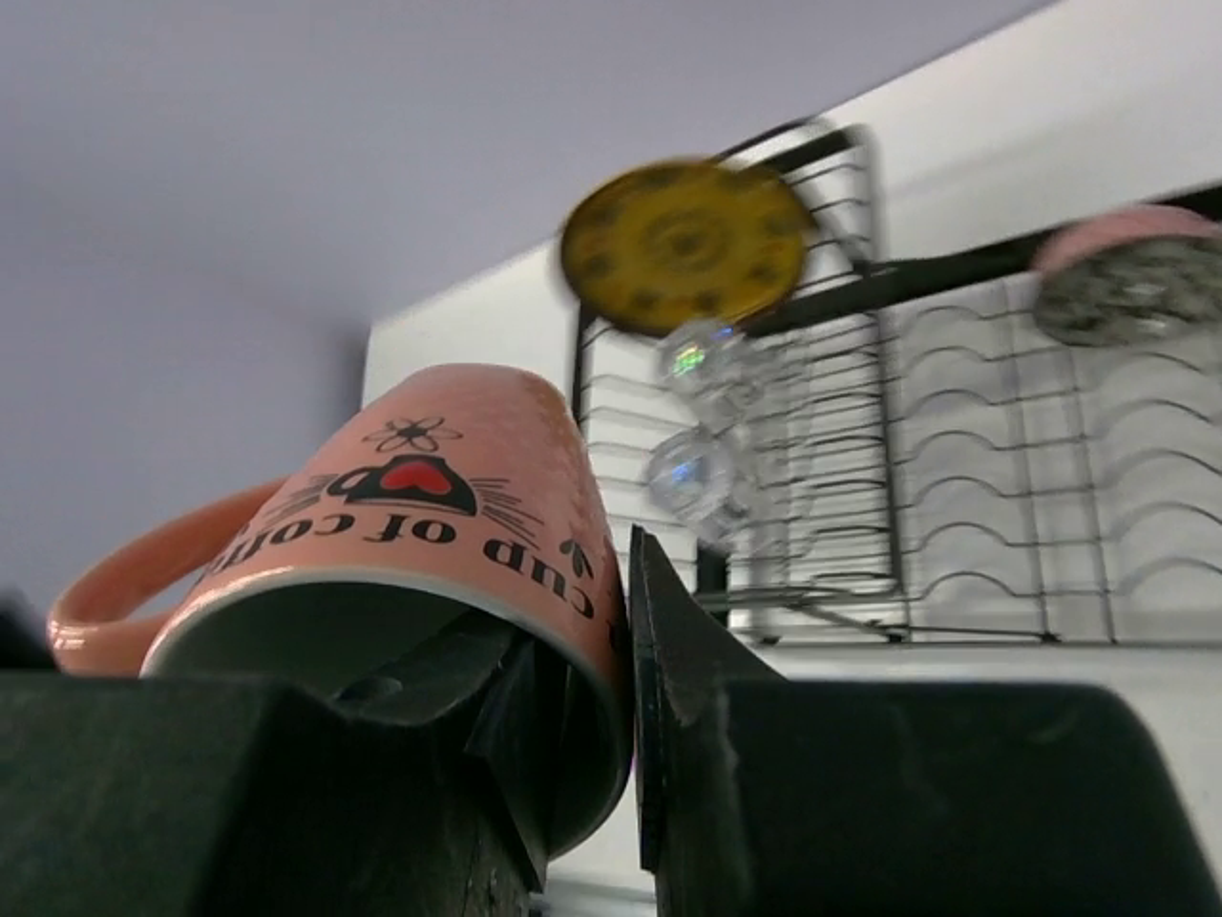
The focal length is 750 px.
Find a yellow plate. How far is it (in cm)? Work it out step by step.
Position in the image: (684, 239)
Edges: (561, 265), (813, 223)
Apparent size = √((813 − 561)² + (265 − 223)²) = 255 px
Physical size ≈ 14.5 cm
Distance = focal length × physical size / apparent size = 750 × 14.5 / 255 = 42.6 cm
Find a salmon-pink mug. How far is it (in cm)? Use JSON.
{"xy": [451, 501], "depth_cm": 10.7}
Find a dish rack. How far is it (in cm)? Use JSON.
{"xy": [990, 482], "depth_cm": 54.0}
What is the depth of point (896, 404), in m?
0.596
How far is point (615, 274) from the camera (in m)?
0.457
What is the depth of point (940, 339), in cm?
58.7
